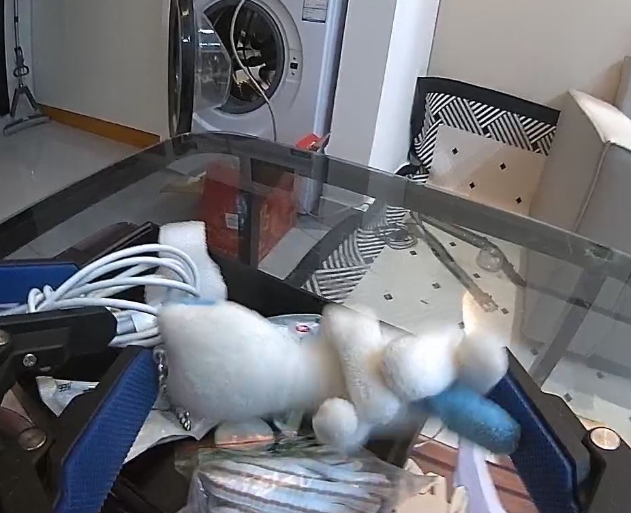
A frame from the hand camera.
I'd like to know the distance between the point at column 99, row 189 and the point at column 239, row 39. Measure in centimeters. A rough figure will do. approx. 85 centimeters
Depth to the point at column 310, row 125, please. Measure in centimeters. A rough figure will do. approx. 108 centimeters
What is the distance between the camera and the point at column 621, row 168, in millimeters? approx. 602 millimeters
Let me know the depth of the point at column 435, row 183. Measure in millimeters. approx. 1577 millimeters
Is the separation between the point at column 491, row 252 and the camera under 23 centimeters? no
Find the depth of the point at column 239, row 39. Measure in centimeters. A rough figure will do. approx. 106 centimeters
